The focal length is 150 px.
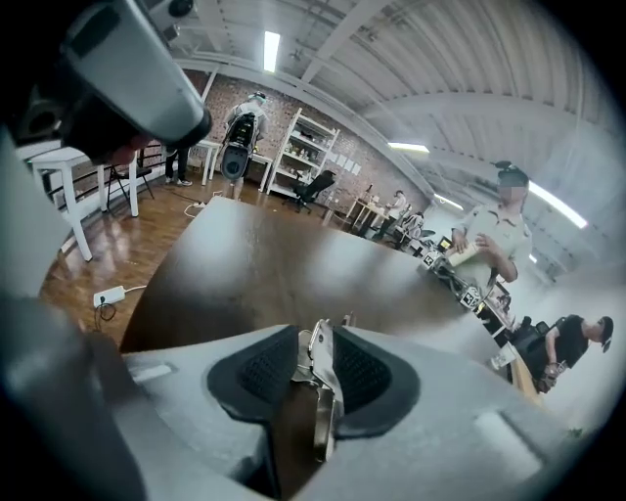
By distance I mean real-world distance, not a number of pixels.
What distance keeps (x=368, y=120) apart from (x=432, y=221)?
4.564 m

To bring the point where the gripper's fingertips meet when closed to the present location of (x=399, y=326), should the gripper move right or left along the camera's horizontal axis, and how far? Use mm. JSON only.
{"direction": "right", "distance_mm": 164}

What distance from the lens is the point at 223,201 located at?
0.339m

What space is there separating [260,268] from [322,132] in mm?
3926

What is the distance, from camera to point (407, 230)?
6.989 ft

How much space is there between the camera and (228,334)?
0.408ft

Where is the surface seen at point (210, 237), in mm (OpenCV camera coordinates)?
(-176, -28, 221)

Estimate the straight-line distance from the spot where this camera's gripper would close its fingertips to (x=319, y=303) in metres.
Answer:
0.106

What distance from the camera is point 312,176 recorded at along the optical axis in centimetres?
374.3

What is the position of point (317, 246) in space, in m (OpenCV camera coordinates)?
(0.008, -0.018, 0.357)

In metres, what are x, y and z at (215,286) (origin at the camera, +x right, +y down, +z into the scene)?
(-0.121, 0.040, 0.160)

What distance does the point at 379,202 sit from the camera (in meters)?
4.956

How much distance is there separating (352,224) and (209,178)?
140.68 inches

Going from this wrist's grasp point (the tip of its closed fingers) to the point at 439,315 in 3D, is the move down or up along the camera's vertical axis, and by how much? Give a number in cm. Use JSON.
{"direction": "down", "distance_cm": 12.6}

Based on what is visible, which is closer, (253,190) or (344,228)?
(253,190)

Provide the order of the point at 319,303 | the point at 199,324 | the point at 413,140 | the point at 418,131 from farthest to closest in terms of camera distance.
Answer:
the point at 413,140, the point at 418,131, the point at 319,303, the point at 199,324

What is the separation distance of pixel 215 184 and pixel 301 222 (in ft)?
9.916

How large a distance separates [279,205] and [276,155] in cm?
152.3

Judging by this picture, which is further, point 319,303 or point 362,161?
point 362,161

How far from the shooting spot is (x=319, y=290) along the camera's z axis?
0.765 feet

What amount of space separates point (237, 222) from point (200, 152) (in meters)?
4.154

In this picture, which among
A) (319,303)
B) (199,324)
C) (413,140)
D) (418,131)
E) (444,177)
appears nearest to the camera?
(199,324)

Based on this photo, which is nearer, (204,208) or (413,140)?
(204,208)

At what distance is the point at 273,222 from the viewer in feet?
1.183

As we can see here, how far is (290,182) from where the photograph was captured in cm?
364.7

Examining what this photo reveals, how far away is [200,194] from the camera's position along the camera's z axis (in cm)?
186.3

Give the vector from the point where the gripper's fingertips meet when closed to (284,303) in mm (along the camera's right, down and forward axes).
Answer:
(-32, 12, 78)
